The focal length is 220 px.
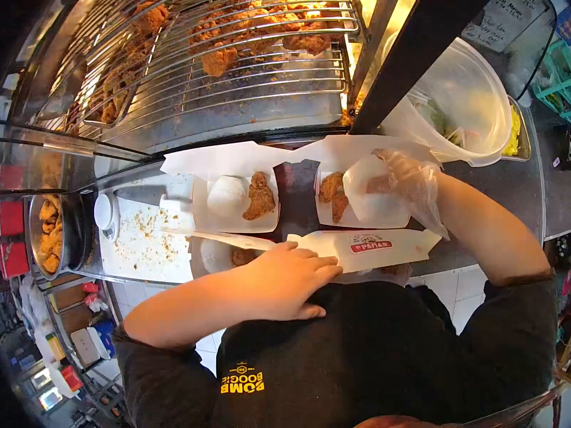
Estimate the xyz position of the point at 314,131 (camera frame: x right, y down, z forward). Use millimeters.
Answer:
(46, -135, 339)

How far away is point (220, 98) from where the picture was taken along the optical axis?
36.1 cm

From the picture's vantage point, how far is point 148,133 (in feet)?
1.254

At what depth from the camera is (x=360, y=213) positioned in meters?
0.304

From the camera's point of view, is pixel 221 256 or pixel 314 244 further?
pixel 221 256

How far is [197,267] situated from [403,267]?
43.9 cm

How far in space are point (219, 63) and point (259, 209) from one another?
0.933 ft

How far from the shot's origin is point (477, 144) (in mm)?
287

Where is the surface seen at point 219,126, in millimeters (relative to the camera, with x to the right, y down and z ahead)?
(-121, -157, 361)

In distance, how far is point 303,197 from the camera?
0.469 meters

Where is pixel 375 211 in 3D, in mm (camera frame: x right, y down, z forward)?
(123, -4, 283)

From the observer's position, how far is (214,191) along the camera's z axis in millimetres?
453

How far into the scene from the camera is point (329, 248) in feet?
1.118

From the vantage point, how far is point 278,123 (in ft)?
1.146

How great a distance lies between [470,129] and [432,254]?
34.2 cm

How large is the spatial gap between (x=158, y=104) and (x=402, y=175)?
487mm

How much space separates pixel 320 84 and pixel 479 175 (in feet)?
1.466

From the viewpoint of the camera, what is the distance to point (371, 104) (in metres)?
0.268

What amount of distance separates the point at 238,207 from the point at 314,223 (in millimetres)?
164
